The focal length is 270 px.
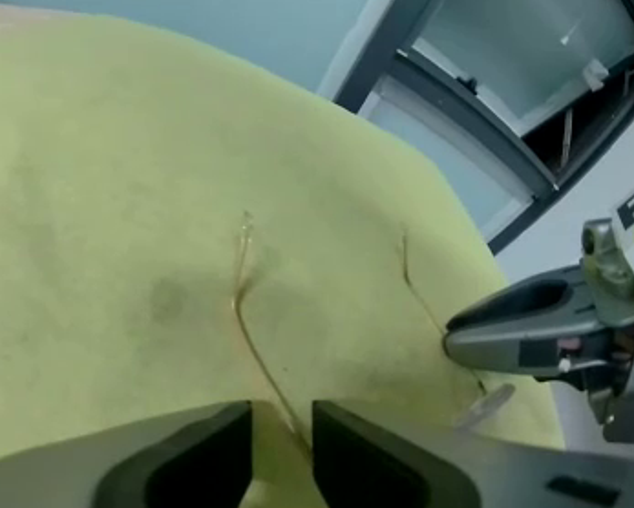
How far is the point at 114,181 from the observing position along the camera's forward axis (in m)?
0.122

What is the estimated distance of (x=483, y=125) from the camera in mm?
805

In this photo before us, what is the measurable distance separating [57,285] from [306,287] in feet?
0.382

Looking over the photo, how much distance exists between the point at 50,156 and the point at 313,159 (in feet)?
0.726

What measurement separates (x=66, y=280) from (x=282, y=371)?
0.095 meters

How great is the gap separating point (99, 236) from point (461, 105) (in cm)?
97.5

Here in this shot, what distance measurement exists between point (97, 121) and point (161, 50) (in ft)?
0.969

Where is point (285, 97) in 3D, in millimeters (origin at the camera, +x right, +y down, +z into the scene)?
(-43, -246, 399)

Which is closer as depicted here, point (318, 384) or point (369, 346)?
point (318, 384)

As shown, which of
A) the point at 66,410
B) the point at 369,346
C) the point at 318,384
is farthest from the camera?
the point at 369,346

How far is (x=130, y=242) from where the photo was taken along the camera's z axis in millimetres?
106

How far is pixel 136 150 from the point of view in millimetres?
146

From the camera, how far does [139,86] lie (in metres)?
0.208

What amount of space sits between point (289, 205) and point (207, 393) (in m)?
0.137

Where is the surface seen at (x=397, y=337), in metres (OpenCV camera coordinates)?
(0.049, 0.049, 0.161)

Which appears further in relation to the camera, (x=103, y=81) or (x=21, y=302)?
(x=103, y=81)

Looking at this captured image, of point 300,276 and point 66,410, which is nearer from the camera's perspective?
point 66,410

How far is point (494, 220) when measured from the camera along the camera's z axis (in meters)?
1.098

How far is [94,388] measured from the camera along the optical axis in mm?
65

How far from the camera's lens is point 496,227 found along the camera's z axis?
3.547 ft

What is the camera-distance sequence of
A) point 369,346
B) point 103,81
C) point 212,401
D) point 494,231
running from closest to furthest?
point 212,401 → point 369,346 → point 103,81 → point 494,231

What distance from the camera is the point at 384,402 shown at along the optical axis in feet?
0.446

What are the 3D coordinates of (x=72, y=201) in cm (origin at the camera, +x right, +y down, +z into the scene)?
(-11.5, -2.7, 9.9)
